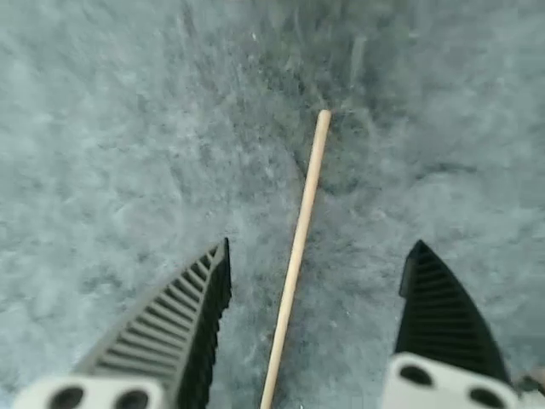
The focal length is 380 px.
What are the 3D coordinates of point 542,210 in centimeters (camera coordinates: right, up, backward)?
(14.5, -0.2, -20.5)

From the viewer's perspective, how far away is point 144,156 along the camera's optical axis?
196 mm

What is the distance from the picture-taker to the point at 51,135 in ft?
0.634

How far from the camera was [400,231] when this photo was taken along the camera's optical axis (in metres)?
0.207

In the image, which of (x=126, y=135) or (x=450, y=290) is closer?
(x=450, y=290)

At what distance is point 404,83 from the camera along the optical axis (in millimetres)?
191

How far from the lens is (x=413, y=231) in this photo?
0.207 m

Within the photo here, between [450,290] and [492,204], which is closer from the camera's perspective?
[450,290]

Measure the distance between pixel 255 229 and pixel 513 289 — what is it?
14.9cm

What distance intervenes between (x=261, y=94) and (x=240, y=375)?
6.35 inches

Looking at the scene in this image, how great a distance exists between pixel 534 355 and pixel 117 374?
246mm

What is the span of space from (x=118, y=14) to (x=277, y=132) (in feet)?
0.305

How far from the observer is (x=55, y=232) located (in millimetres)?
204

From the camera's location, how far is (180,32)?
18.5 cm

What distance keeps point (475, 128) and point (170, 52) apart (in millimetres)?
156

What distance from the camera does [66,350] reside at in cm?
22.5

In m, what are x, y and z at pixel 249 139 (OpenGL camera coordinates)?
(-0.012, 0.034, -0.195)

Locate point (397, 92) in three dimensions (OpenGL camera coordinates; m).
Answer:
(0.062, 0.057, -0.191)

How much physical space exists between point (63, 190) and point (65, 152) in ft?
0.064

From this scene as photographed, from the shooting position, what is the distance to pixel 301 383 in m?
0.231

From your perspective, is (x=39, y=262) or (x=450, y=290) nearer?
(x=450, y=290)
